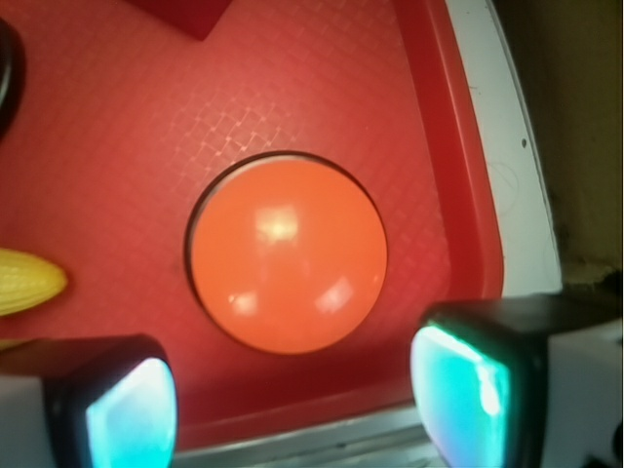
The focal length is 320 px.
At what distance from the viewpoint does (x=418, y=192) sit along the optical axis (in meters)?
0.149

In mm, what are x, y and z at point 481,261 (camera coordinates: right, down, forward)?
(80, 10, 136)

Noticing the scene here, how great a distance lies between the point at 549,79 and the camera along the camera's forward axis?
149 mm

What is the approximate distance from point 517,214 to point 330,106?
0.107m

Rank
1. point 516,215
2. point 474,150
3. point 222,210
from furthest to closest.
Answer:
point 516,215
point 474,150
point 222,210

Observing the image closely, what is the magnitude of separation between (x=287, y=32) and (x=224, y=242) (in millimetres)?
104

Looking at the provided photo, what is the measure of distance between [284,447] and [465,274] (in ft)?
0.363

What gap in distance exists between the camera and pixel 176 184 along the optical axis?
143 mm

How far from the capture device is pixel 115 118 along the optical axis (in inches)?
5.53

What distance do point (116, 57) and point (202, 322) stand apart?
0.419ft

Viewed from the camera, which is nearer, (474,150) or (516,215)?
(474,150)

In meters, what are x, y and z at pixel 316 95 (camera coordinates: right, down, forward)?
(0.009, -0.066, 0.146)

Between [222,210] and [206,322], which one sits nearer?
[222,210]

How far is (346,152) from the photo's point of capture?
147 millimetres

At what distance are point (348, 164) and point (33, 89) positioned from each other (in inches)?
5.98

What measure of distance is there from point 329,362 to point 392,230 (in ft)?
0.222

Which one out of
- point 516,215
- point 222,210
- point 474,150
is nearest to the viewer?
point 222,210

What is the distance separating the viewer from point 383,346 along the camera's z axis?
0.149 meters

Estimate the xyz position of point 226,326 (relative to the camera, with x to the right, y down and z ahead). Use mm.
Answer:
(-24, 31, 113)

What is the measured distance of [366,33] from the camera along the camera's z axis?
0.147 meters

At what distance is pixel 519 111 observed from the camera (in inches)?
6.08

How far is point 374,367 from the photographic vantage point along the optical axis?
0.144 metres
